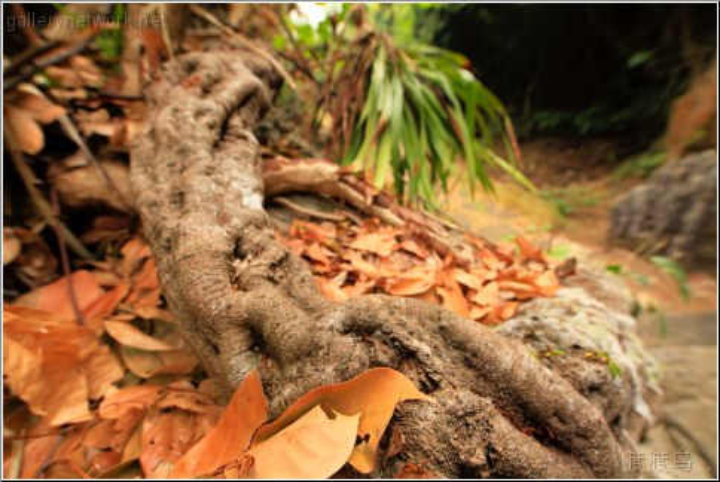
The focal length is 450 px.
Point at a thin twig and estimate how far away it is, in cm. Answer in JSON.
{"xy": [66, 262], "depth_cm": 51.2}
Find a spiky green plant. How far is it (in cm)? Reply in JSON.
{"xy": [427, 124], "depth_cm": 89.6}
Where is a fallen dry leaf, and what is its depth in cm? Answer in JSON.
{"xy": [350, 402], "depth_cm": 29.6}
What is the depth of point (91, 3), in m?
0.772
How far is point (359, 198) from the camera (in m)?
0.634
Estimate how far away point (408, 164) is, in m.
0.818
